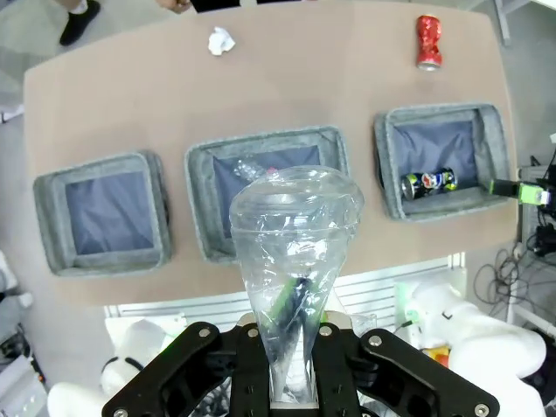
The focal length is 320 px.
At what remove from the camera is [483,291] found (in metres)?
1.658

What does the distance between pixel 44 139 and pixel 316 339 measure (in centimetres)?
76.7

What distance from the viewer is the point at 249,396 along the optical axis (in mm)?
78

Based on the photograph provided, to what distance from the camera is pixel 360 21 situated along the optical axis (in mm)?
587

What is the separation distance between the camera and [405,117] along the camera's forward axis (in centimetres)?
58.2

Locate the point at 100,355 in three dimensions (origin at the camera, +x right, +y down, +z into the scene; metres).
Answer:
(-1.088, 0.895, 1.589)

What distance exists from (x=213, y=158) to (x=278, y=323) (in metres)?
0.536

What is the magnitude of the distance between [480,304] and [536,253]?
1.611 feet

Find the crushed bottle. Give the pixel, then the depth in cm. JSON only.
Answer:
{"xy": [294, 251], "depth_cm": 10.0}

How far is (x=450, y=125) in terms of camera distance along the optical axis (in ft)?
2.024

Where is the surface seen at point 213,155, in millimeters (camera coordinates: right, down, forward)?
(-124, -103, 598)

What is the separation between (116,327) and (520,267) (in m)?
2.195

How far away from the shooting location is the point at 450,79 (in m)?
0.611

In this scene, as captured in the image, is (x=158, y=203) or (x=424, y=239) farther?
(x=424, y=239)

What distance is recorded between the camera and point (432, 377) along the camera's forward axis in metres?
0.080

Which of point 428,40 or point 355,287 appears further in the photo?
point 355,287

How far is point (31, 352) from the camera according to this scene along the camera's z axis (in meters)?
1.562
